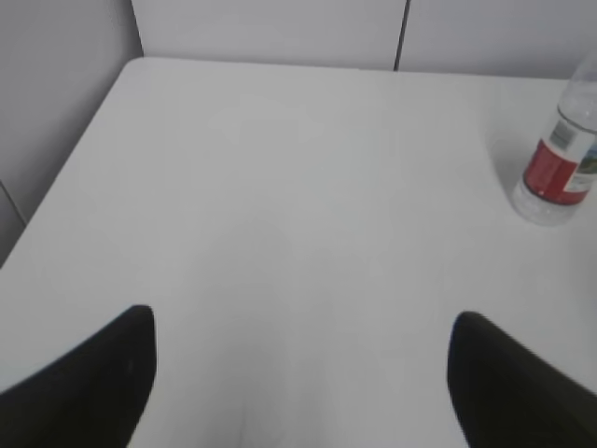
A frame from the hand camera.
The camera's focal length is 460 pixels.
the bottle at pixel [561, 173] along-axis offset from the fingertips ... 30.2 centimeters.
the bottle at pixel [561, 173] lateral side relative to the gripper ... Right.
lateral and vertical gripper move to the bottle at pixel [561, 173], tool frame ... Right 22.9 centimeters, down 4.1 centimeters.
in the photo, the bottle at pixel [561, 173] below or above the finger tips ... Above.
